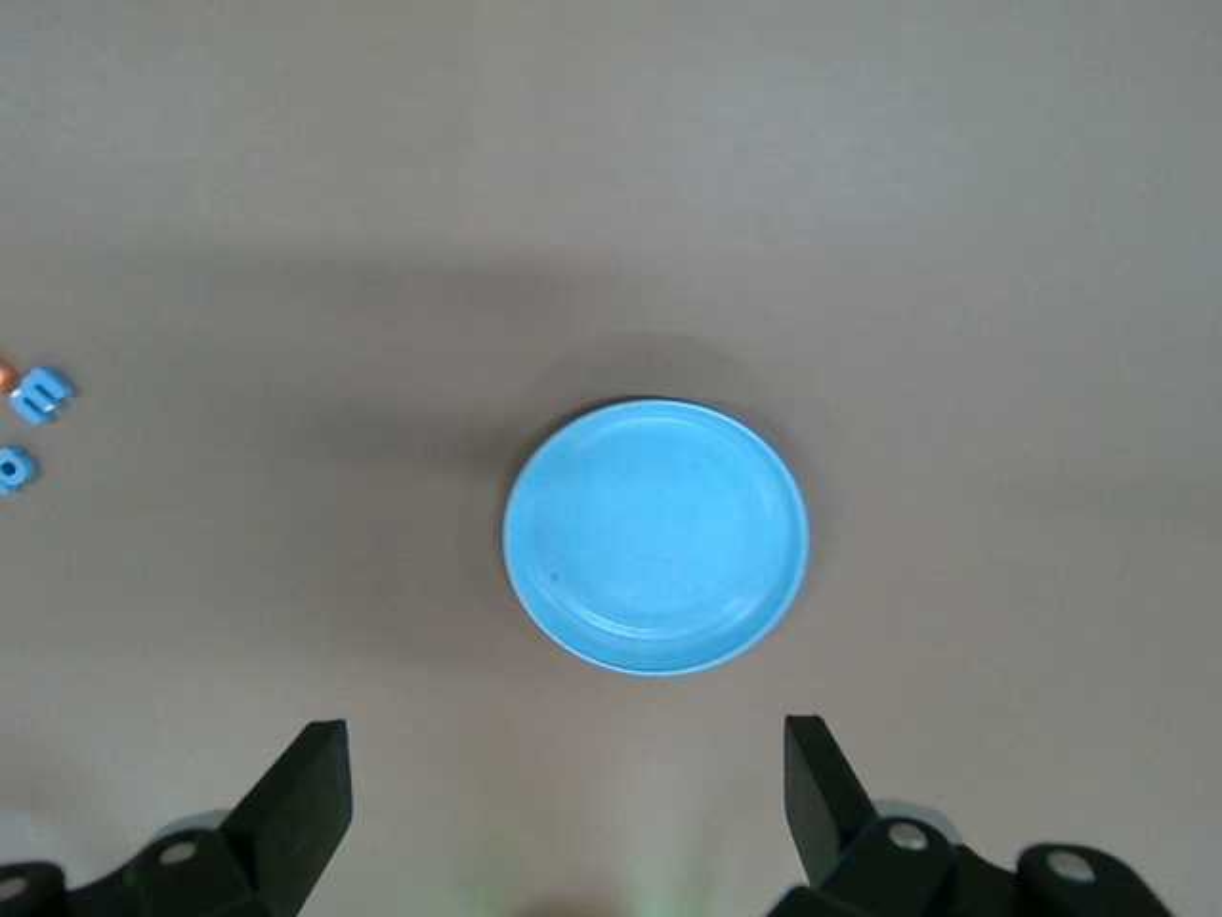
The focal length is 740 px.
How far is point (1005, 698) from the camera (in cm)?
53.7
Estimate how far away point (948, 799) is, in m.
0.57
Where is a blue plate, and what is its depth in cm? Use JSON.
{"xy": [659, 539], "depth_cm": 50.4}
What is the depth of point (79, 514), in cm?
51.8
